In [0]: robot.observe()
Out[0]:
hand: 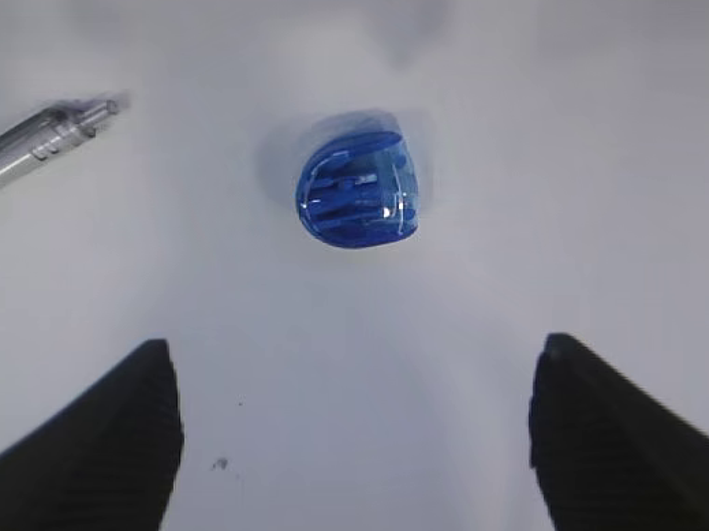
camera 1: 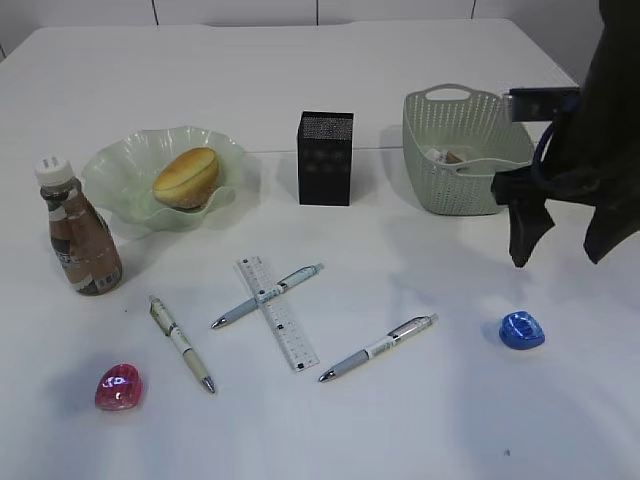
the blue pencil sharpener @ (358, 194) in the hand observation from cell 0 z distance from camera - 220 mm
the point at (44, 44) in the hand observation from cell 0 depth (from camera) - 220 mm
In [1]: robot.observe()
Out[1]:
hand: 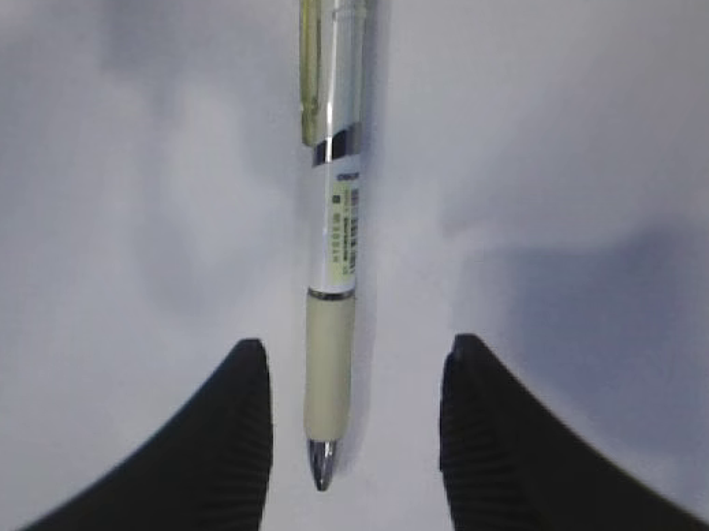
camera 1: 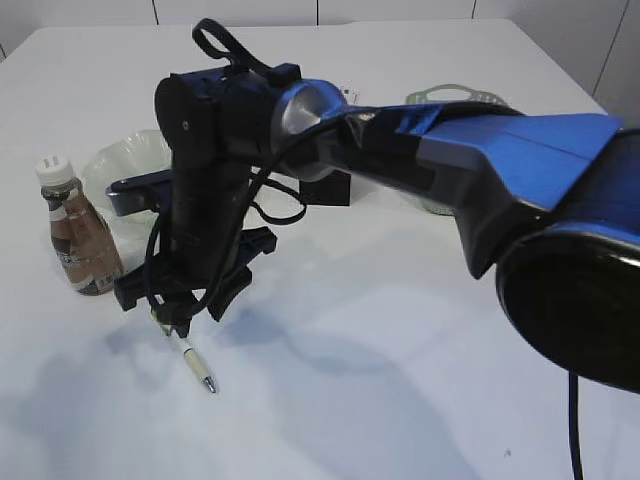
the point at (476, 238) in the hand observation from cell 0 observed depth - 243 mm
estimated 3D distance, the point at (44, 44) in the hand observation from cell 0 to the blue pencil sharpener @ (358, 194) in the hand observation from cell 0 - 116 mm
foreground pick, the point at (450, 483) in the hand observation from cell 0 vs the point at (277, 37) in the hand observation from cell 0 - The point at (277, 37) in the hand observation from cell 0
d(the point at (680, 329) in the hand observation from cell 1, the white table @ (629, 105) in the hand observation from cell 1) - 55 mm
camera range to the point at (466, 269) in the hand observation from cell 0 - 248 mm
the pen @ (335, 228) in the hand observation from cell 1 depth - 160 mm
